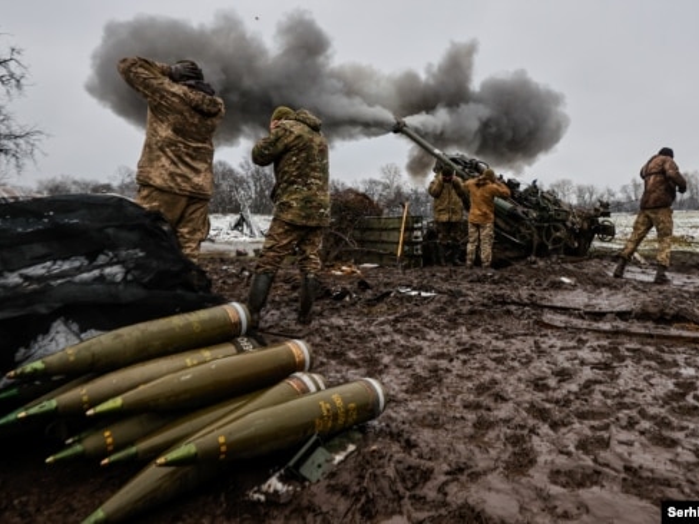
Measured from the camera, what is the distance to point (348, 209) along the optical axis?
378 inches

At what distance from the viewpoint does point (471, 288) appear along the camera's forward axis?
600cm

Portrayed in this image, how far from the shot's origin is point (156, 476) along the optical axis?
5.13 feet

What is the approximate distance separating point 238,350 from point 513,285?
204 inches

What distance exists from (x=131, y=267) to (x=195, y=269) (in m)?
0.36

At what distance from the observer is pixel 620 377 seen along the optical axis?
269 centimetres

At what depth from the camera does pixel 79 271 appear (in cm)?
230

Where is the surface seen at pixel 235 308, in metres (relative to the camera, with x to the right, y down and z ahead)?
(-0.58, 0.24, 2.34)

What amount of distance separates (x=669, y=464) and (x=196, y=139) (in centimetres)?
385

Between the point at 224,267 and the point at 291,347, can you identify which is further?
the point at 224,267

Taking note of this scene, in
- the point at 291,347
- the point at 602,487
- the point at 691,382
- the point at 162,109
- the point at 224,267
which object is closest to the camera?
the point at 602,487

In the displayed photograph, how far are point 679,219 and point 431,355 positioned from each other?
46418 millimetres

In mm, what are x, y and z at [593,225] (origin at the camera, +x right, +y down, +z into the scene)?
(6178, -923, 10811)

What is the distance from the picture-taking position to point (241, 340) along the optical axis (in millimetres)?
2304

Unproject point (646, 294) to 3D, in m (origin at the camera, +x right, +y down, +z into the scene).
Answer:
(3.91, 0.42, 5.56)

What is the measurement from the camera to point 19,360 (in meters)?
1.88

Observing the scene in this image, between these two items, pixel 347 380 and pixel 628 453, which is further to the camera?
pixel 347 380

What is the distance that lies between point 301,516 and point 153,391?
2.34 feet

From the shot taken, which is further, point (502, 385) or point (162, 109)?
point (162, 109)

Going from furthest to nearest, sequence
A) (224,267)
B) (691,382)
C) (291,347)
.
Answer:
(224,267) → (691,382) → (291,347)

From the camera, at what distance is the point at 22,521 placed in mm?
1579

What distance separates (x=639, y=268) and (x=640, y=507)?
925 centimetres

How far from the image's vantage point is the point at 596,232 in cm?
1091
